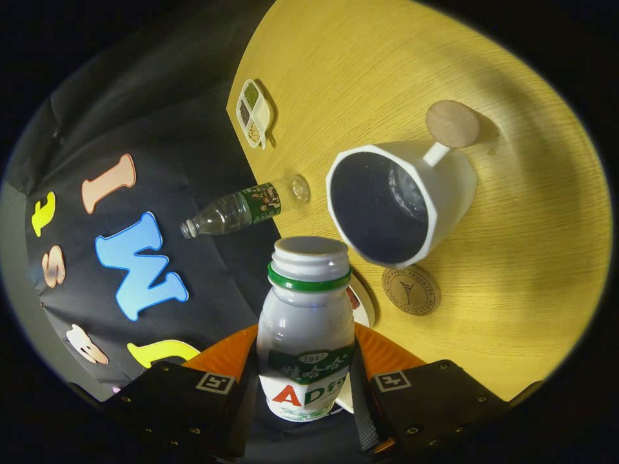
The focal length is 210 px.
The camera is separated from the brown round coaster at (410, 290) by 25.7 centimetres.
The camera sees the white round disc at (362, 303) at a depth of 33.8 centimetres.
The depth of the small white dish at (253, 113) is 37.4 centimetres.
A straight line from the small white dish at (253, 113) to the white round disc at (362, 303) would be 48.4 centimetres long.
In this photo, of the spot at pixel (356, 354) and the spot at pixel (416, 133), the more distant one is the spot at pixel (416, 133).
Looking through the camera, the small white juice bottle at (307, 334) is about 8.9 centimetres away.
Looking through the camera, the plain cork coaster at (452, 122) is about 5.1 centimetres away.
